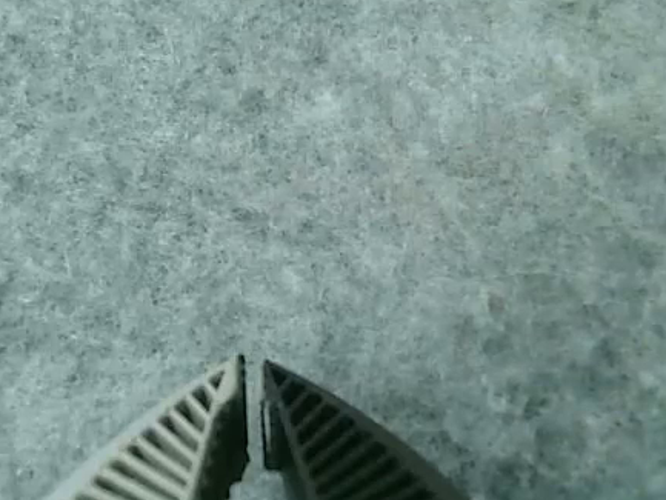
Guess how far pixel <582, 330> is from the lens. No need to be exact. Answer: 7 inches from the camera.
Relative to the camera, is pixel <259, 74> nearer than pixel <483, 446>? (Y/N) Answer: N.
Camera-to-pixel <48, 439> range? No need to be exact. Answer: Its depth is about 6 inches.
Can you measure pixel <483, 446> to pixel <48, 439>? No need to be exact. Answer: Best guess: 4 inches.
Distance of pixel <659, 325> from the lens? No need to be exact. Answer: Looks like 7 inches.
